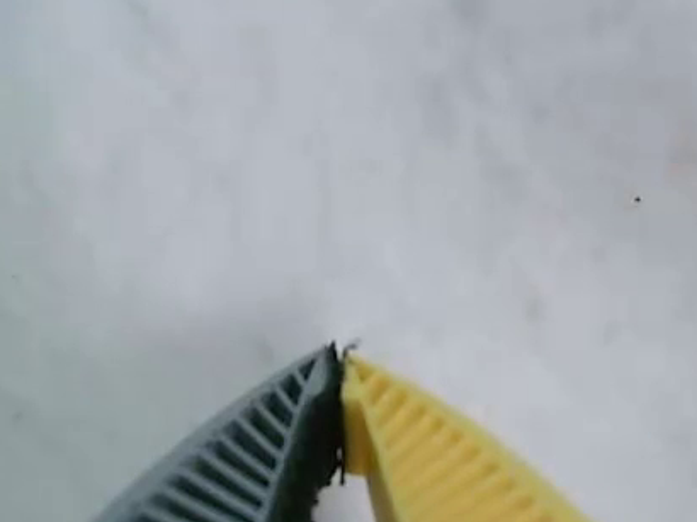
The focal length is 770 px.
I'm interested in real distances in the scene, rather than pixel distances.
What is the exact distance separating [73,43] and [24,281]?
0.061m

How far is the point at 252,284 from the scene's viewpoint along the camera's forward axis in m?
0.181

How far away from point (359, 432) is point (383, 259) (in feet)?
0.206

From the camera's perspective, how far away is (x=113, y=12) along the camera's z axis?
198 mm

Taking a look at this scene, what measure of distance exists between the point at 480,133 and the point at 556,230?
2.9 centimetres

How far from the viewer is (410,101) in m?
0.183

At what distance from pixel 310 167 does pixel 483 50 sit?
0.166 feet

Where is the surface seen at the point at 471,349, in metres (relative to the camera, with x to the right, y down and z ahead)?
(0.028, 0.020, 0.172)

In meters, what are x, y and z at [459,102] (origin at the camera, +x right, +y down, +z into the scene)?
(0.027, -0.038, 0.182)

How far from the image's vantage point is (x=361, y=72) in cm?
18.6

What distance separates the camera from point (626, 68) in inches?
6.99

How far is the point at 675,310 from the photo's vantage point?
0.167 m

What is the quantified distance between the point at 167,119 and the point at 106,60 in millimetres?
23

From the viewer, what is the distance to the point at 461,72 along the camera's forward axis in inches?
7.20

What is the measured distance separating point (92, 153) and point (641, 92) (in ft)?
0.436

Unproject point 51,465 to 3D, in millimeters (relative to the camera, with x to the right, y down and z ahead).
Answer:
(-67, 46, 180)

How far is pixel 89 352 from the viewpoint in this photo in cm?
18.3

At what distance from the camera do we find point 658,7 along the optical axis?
0.179m
